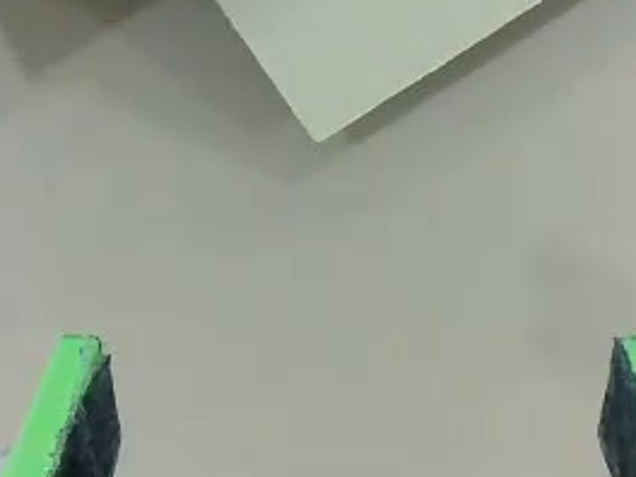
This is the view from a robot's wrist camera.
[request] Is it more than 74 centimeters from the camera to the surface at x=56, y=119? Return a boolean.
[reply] False
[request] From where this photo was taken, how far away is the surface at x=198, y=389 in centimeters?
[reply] 37.7 centimeters.
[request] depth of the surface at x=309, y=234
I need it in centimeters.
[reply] 36.9 centimeters.
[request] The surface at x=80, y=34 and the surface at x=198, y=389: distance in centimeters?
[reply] 16.5 centimeters.
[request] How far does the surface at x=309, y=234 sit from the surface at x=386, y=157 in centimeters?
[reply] 4.6 centimeters.
